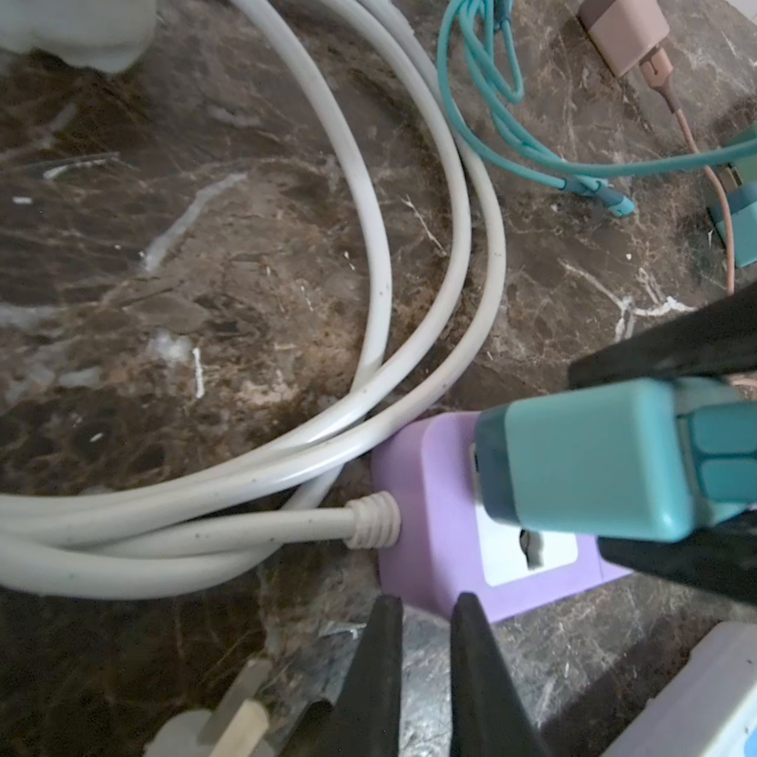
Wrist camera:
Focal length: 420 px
[request] Gripper frame: the purple plastic power strip's up/down offset from the tool axis in meters?
[reply] Moving 0.006 m up aligns it.
[request] How far to go forward till I'm level with the purple plastic power strip in meters?
[reply] Approx. 0.008 m.
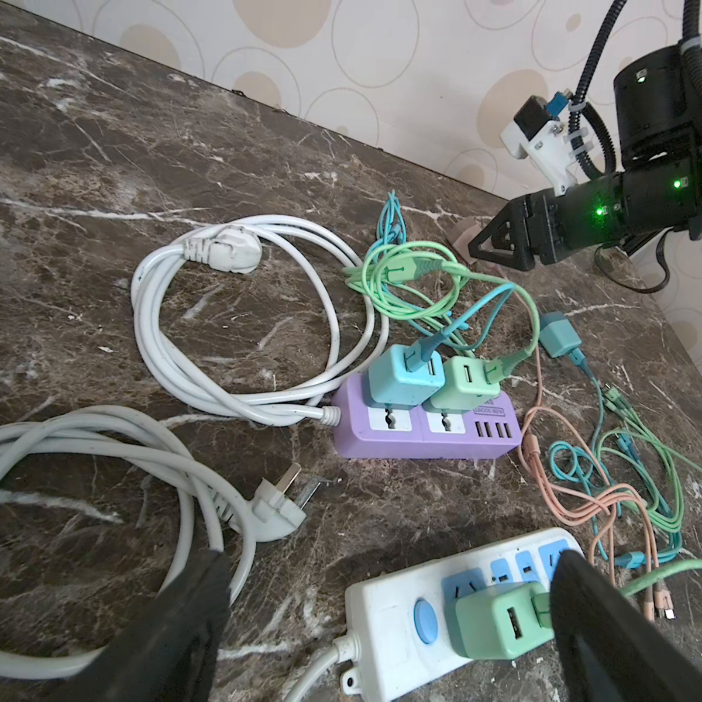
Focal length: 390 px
[request] Gripper frame: the green adapter at 500,627's up/down offset from the tool axis in meters?
[reply] Moving 0.116 m down aligns it.
[request] How far to go forward till I'm level with the purple power strip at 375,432 in meters?
[reply] Approx. 0.155 m.
